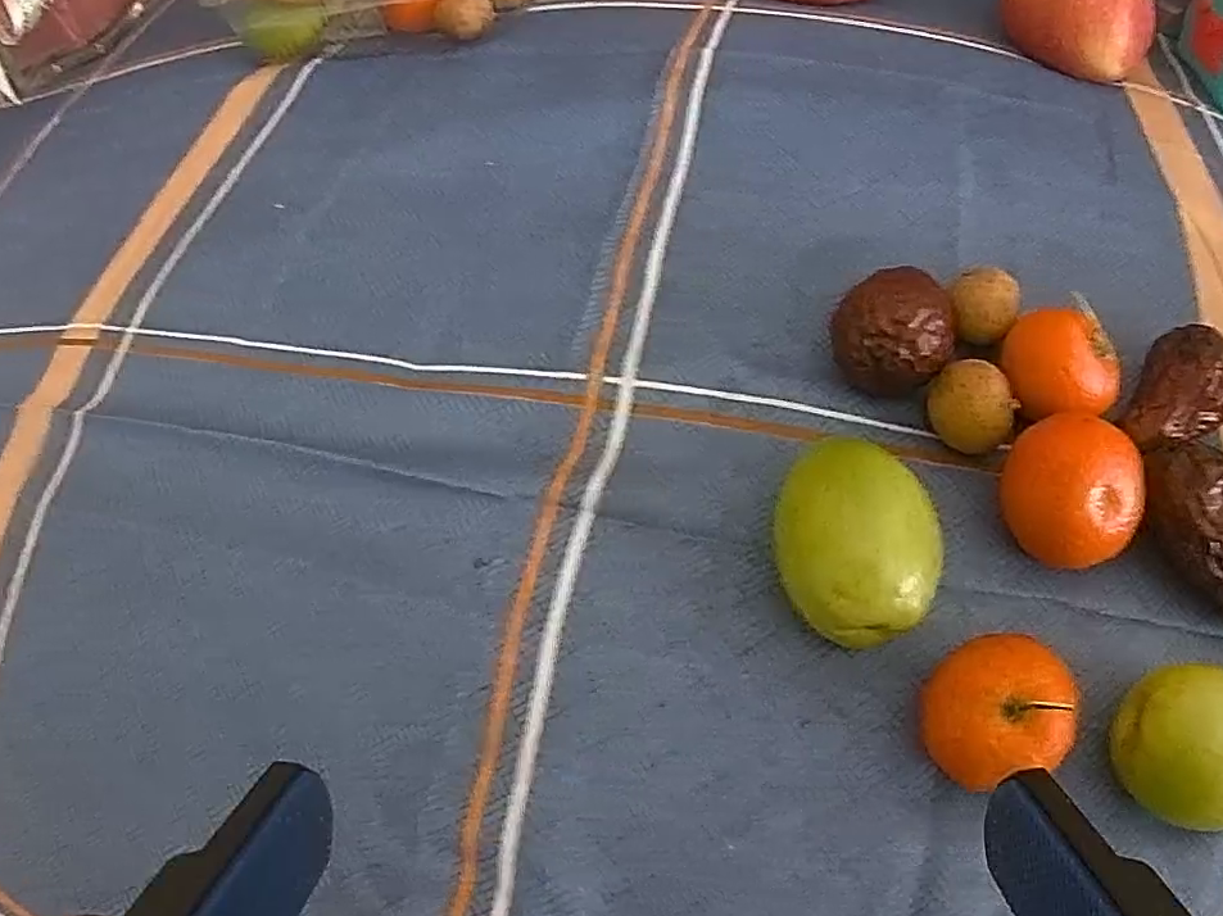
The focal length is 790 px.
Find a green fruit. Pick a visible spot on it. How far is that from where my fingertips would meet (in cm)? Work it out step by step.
Where the fingertips would meet: pixel (648, 741), depth ~ 13.1 cm
Green fruit: pixel (855, 522), depth ~ 16.4 cm
Forward = object depth - fingertip depth = 16.4 - 13.1 = 3.3 cm
Right of the fingertips ~ 4.4 cm
Down from the fingertips ~ -3.8 cm
Total distance = sqrt(forward**2 + right**2 + down**2) = sqrt(3.3**2 + 4.4**2 + (-3.8)**2) = 6.7 cm
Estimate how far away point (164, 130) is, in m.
0.31
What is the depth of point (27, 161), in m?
0.33
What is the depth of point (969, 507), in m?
0.19
